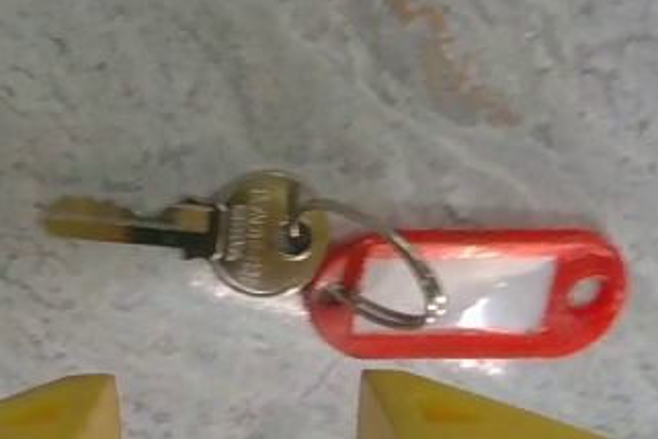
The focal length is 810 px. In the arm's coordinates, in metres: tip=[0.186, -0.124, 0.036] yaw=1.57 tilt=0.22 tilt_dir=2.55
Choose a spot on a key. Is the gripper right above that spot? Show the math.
Key: pixel (261, 245)
Where the gripper would land: (212, 309)
Gap right in the image ≈ 0.006 m
Gap up in the image ≈ 0.011 m
Image right, in the arm's axes = (cos(yaw), sin(yaw)) = (cos(1.57), sin(1.57)) = (0.001, 1.000)
Image up, in the arm's axes = (-sin(yaw), cos(yaw)) = (-1.000, 0.001)
Move = gap right × image right + gap up × image up = 0.006 × (0.001, 1.000) + 0.011 × (-1.000, 0.001) = (-0.011, 0.006) m
New position = tip + move = (0.186, -0.124) + (-0.011, 0.006) = (0.175, -0.118) m
Length of the move = √((-0.011)² + 0.006²) = 0.013 m
Lined up (within 0.02 m)? 0.013 < 0.02, so yes
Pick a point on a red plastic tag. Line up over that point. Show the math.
Red plastic tag: pixel (579, 306)
Where the gripper would land: (212, 309)
Gap right in the image ≈ 0.056 m
Gap up in the image ≈ -0.002 m
Image right, in the arm's axes = (cos(yaw), sin(yaw)) = (cos(1.57), sin(1.57)) = (0.001, 1.000)
Image up, in the arm's axes = (-sin(yaw), cos(yaw)) = (-1.000, 0.001)
Move = gap right × image right + gap up × image up = 0.056 × (0.001, 1.000) + (-0.002) × (-1.000, 0.001) = (0.002, 0.056) m
New position = tip + move = (0.186, -0.124) + (0.002, 0.056) = (0.188, -0.068) m
Length of the move = √(0.002² + 0.056²) = 0.056 m
Lined up to begin with (within 0.02 m)? 0.056 ≥ 0.02, so no
